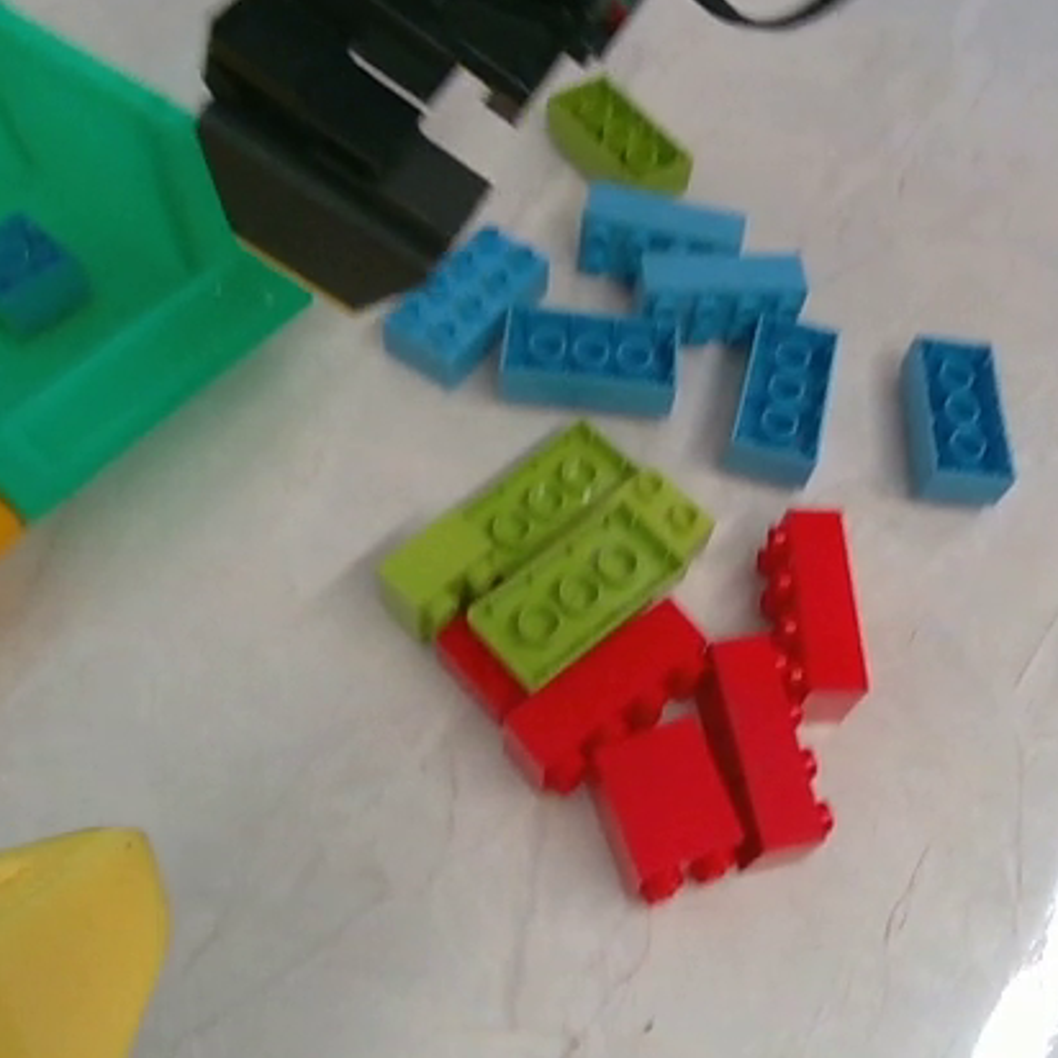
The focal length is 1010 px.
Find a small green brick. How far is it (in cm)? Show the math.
Position in the image: (607, 137)
Endpoints: (588, 176), (646, 114)
Span in the image = √((646 − 588)² + (176 − 114)²) = 85 px
Real span ≈ 3.8 cm
Depth = focal length × real span ÷ span in the image = 1010 × 3.8 ÷ 85 = 45.2 cm
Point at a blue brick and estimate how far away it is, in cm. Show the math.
Position in the image: (961, 458)
Endpoints: (908, 426), (1002, 415)
Span in the image = √((1002 − 908)² + (426 − 415)²) = 95 px
Real span ≈ 3.7 cm
Depth = focal length × real span ÷ span in the image = 1010 × 3.7 ÷ 95 = 39.3 cm
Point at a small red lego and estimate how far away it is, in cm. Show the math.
Position in the image: (807, 602)
Endpoints: (794, 509), (826, 720)
Span in the image = √((826 − 794)² + (720 − 509)²) = 213 px
Real span ≈ 6.8 cm
Depth = focal length × real span ÷ span in the image = 1010 × 6.8 ÷ 213 = 32.2 cm
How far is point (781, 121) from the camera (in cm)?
48.4
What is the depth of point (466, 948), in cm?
28.2
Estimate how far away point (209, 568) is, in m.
0.33
